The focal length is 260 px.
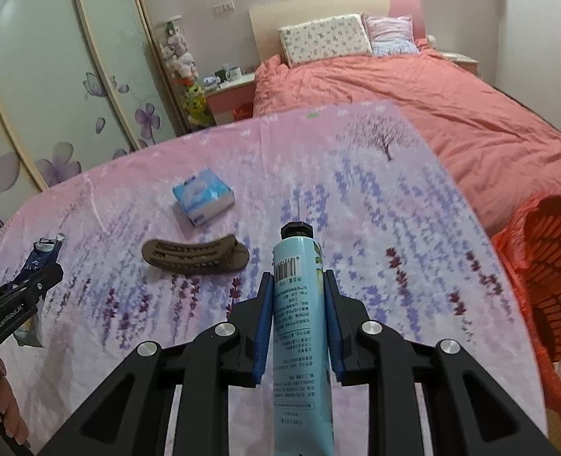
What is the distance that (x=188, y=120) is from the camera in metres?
2.17

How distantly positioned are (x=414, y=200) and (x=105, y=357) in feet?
1.08

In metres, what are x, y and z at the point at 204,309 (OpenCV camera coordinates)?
(-0.062, 0.066, 0.196)

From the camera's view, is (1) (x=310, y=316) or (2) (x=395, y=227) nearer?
(1) (x=310, y=316)

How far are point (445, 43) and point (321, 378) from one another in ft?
9.43

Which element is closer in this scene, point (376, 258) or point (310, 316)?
point (310, 316)

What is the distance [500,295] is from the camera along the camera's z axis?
13.7 cm

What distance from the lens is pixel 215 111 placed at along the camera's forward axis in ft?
6.19

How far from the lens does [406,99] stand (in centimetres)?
98.2

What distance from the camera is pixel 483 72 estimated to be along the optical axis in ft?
5.84

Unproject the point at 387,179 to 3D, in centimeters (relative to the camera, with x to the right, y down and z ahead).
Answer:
(11.1, -5.0, 25.0)

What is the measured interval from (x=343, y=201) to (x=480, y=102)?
121.4cm

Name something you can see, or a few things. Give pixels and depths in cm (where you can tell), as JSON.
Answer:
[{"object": "packet", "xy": [41, 256]}, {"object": "blue tissue pack", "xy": [203, 195], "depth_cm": 26.5}, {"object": "light-blue tube", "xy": [302, 345], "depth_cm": 8.9}, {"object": "brown hair clip", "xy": [197, 256], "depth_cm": 22.1}]

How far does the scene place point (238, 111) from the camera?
1.79 metres

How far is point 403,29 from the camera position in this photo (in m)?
1.48

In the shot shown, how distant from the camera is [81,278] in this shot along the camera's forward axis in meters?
0.25

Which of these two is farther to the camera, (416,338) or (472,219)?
(472,219)

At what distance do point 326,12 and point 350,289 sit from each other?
221.9 cm
